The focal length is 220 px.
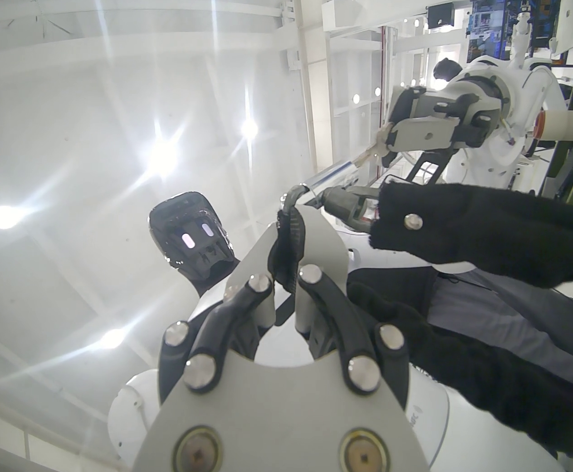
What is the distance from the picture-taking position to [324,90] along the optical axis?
4415 mm

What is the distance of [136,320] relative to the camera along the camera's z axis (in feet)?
12.096

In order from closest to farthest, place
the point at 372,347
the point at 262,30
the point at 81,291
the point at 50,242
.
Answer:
1. the point at 372,347
2. the point at 50,242
3. the point at 81,291
4. the point at 262,30

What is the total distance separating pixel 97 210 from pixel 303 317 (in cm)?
423.6

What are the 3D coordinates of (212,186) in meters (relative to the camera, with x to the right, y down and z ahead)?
(-1.369, -0.905, 3.973)

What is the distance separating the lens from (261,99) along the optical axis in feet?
13.416

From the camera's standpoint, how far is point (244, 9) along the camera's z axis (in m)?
3.529

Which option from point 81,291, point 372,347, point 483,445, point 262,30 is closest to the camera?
point 372,347

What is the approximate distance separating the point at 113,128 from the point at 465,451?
4419 mm

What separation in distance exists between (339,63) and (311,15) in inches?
46.39

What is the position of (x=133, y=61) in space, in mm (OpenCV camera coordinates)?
(-2320, -2637, 2959)

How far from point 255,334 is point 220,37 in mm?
4953

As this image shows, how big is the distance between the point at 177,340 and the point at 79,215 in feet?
14.027

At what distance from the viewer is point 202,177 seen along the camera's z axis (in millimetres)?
3847

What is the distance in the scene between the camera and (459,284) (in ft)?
2.595

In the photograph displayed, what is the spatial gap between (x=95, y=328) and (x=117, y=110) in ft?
11.346

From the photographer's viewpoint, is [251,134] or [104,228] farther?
[251,134]

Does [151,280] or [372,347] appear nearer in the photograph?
[372,347]

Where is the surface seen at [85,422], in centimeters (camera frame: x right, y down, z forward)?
(-341.7, 318.5, 335.0)

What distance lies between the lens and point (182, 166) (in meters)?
3.648

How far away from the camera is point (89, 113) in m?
2.863

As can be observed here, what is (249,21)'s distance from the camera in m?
3.649

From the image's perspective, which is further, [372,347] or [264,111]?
[264,111]
